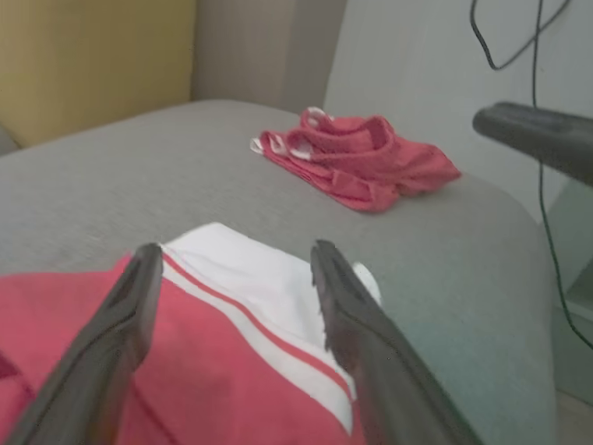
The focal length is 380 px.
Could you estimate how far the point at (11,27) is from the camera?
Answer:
The point at (11,27) lies at roughly 17 inches from the camera.
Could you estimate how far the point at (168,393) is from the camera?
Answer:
The point at (168,393) lies at roughly 5 inches from the camera.
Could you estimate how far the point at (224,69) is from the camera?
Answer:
The point at (224,69) lies at roughly 27 inches from the camera.
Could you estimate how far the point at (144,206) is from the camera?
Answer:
The point at (144,206) lies at roughly 11 inches from the camera.
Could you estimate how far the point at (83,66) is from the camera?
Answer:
The point at (83,66) lies at roughly 19 inches from the camera.
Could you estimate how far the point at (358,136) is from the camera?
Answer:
The point at (358,136) lies at roughly 14 inches from the camera.
